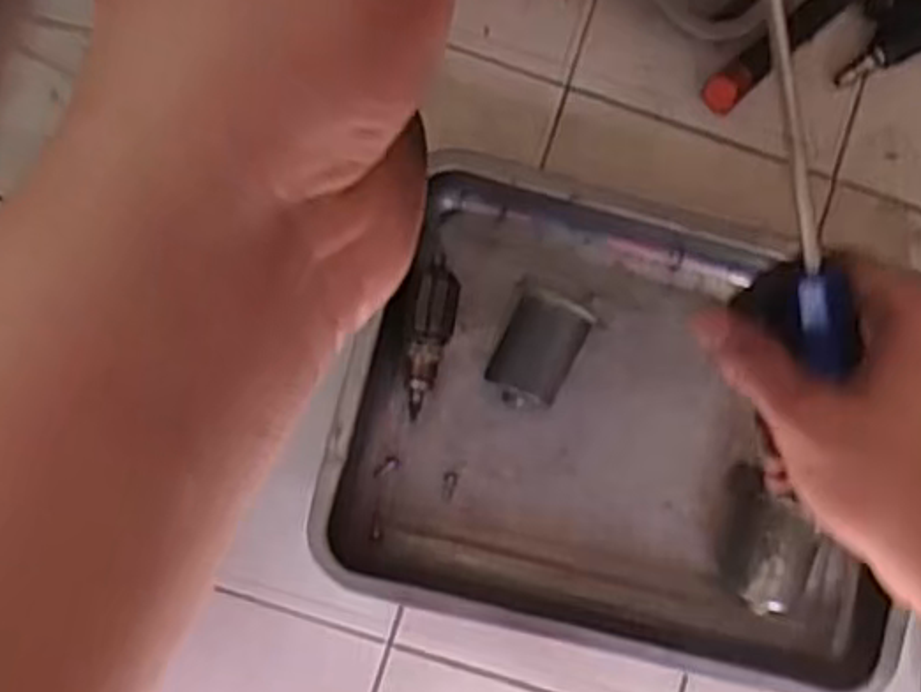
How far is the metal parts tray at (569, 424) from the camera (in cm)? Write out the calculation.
Edge pixels: (318, 476), (906, 622)
Physical span: about 39.6 cm
Apparent span = sqrt((906 - 318)^2 + (622 - 476)^2) = 606 px
Focal length: about 1090 px
Depth = focal length * physical span / apparent span = 1090 * 39.6 / 606 = 71.2 cm
